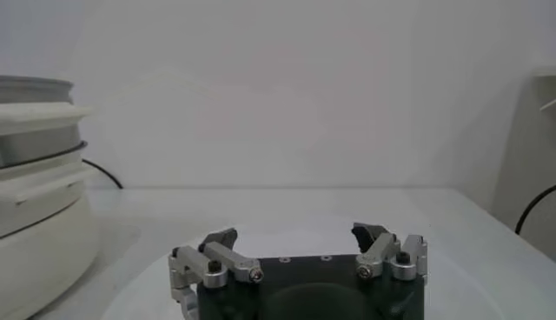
Is pixel <383, 158> located more distant from the camera compared to the steamer at <35, 174>? Yes.
From this vantage point, how far off is pixel <511, 121>, in millimeters? Just the number. 506
Tell me which of pixel <405, 54> and pixel <279, 243> sits nearer to the lens. pixel <279, 243>
Find the distance between pixel <357, 154> and the camera. Give it in millimeters. Just the number. 566
What's the distance from my viewpoint to pixel <135, 240>, in millimeters? Just the number. 417
Give me the range from the camera to pixel <415, 130>. Give it in millimeters. Just the number. 535
What's the length of the vector from the steamer at <35, 174> to pixel <357, 154>, in millimeters? Just the number. 486
